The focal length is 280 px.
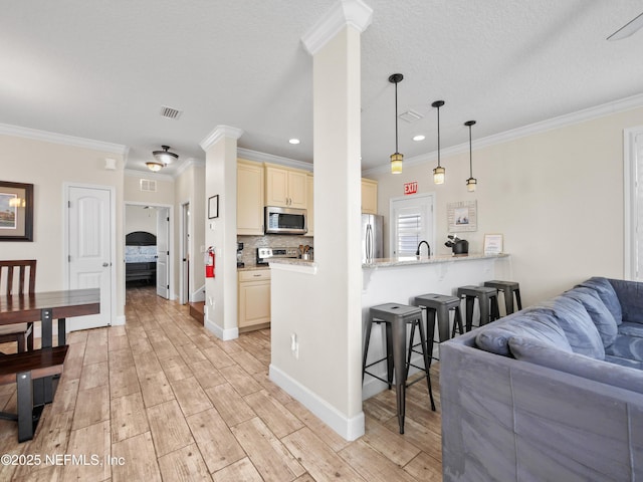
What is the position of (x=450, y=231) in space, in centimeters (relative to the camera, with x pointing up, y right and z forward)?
(15, 199, 435)

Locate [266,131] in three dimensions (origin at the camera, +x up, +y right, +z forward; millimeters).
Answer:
(1445, -719, 3707)

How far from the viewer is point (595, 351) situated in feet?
5.35

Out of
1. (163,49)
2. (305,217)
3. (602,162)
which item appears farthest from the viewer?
(305,217)

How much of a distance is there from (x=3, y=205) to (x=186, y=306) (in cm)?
290

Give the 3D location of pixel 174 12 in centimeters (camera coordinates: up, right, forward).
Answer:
(146, -94, 180)

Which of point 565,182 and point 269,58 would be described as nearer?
point 269,58

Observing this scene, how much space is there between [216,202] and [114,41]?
2.03m

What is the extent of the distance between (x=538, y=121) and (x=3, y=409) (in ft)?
18.7

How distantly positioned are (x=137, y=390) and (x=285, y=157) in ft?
12.5

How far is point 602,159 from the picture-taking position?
9.98 ft

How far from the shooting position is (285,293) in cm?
238

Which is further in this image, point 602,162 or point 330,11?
point 602,162

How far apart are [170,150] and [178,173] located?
1.25 m

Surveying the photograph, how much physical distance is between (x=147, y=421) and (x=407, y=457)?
1725mm

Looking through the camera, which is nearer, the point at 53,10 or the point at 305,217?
the point at 53,10

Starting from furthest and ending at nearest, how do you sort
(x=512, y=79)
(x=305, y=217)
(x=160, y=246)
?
(x=160, y=246) > (x=305, y=217) > (x=512, y=79)

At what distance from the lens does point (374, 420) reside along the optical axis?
1.96 m

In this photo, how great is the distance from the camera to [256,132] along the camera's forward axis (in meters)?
3.75

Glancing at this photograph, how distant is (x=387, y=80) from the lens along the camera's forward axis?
8.32ft

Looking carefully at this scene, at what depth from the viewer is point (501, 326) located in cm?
137

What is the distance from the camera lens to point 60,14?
5.97ft

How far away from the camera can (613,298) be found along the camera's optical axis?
2.60 metres
